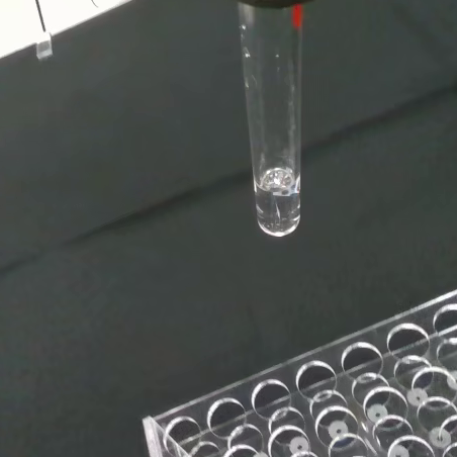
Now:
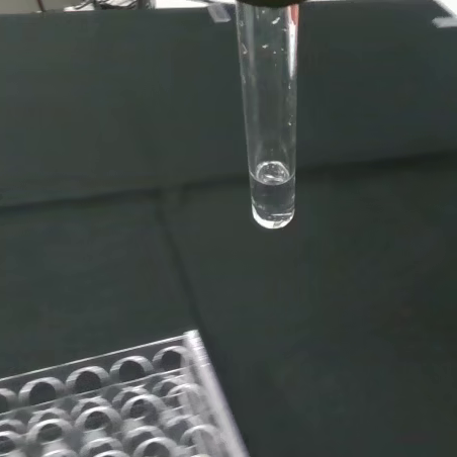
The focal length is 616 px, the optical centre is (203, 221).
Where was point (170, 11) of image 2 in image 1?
out of view
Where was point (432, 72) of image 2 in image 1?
out of view
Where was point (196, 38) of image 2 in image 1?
out of view
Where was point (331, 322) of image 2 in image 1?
out of view
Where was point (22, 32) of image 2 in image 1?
out of view
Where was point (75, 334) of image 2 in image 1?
[430, 256]
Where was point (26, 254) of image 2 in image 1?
[343, 187]
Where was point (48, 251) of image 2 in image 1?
[364, 178]
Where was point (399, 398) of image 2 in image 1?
out of view
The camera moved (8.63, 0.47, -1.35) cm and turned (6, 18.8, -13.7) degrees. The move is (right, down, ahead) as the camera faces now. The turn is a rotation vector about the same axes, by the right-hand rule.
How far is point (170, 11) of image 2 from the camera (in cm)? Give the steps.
Same point in image 1: out of view, so can't triangulate
Estimated depth ≈ 79.0 cm
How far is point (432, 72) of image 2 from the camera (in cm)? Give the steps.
Same point in image 1: out of view, so can't triangulate
Estimated depth ≈ 73.2 cm
